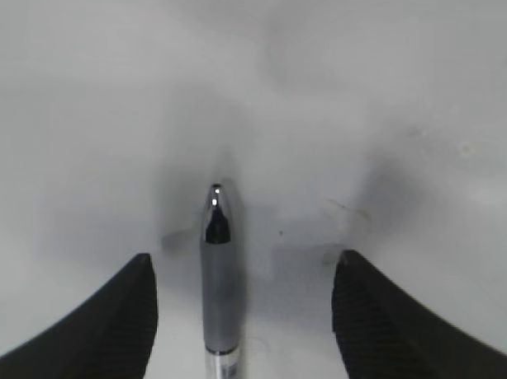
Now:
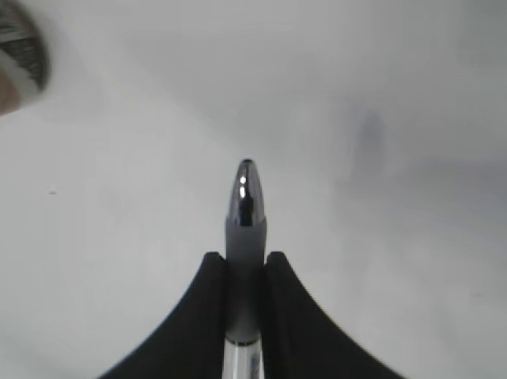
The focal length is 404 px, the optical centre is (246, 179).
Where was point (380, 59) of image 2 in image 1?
[9, 152]
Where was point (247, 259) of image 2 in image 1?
moved
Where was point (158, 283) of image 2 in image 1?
out of view
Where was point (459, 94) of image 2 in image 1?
[110, 178]
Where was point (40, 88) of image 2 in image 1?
out of view
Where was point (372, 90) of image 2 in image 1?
[18, 188]
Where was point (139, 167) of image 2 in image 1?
out of view
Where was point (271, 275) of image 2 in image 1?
on the gripper
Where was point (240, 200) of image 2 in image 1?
moved
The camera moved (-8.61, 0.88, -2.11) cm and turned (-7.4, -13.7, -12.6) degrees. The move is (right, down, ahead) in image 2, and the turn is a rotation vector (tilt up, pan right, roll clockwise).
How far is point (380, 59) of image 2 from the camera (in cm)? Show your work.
In image 1: (9, 152)
Lens distortion: small
With the camera's turn undone = (9, 152) rotated by (7.4, 13.7, 12.6) degrees = (136, 67)
Parallax in x = 136 - 380 = -244 px
Pixels from centre = 136 - 246 = -110 px
Depth = (focal length * move right - pixels from centre * move ahead) / parallax = (404 * (-8.61) - (-110) * (-2.11)) / (-244) = (-3478.44 - 232.1) / (-244) = -3710.54 / (-244) = 15.2 cm
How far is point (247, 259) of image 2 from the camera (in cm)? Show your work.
In image 1: it moved, so can't triangulate
Depth ≈ 10.5 cm
